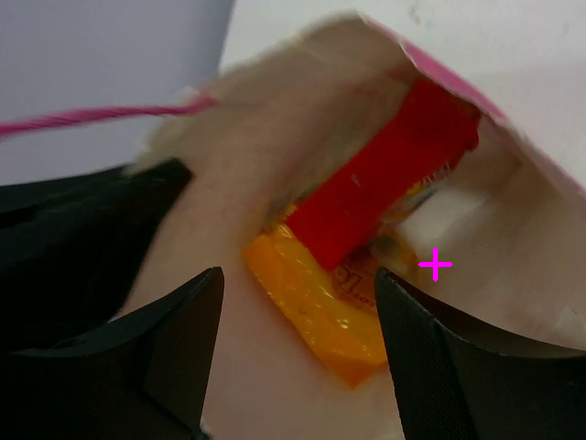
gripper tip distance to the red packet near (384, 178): 0.117 m
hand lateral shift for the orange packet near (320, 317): Right: 0.014 m
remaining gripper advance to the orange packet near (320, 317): 0.023 m
